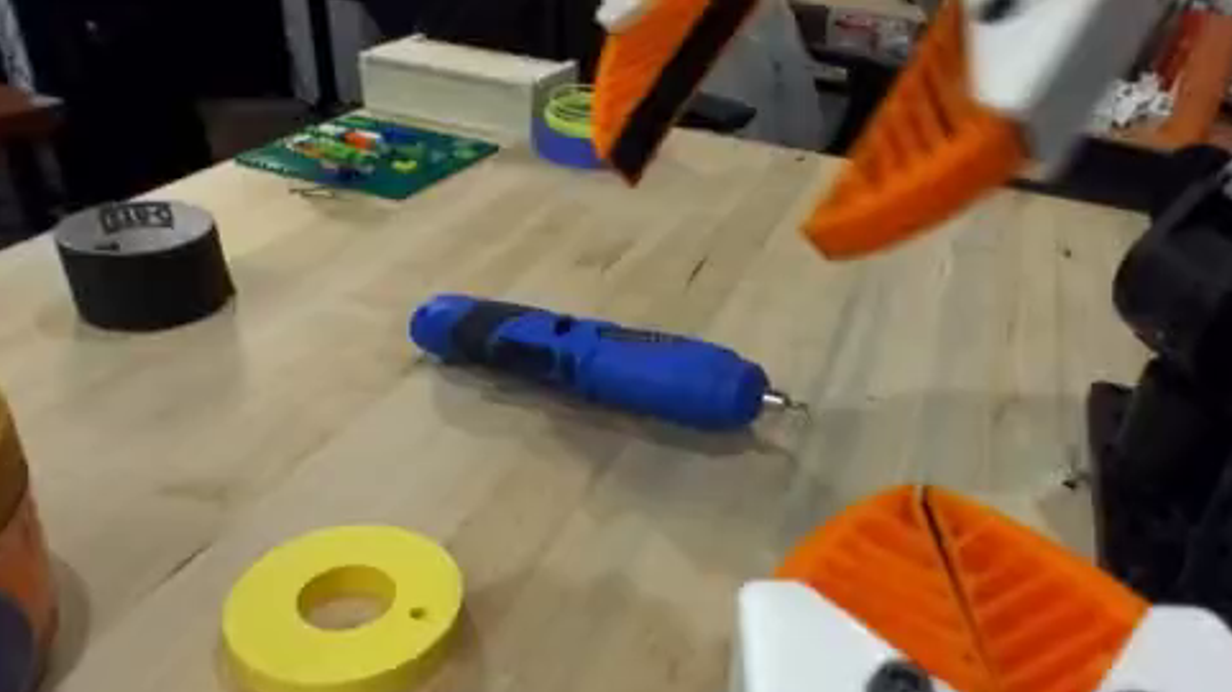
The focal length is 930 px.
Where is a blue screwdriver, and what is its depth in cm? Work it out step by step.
Position in the image: (586, 363)
Edge pixels: (410, 317), (783, 403)
Size in the image = sqrt((783 - 410)**2 + (403 - 317)**2) = 383 px
Real size ~ 21.7 cm
Depth = focal length * real size / size in the image = 930 * 21.7 / 383 = 52.7 cm
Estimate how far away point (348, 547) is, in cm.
38.6
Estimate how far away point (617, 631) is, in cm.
38.3
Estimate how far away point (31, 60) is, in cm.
200.9
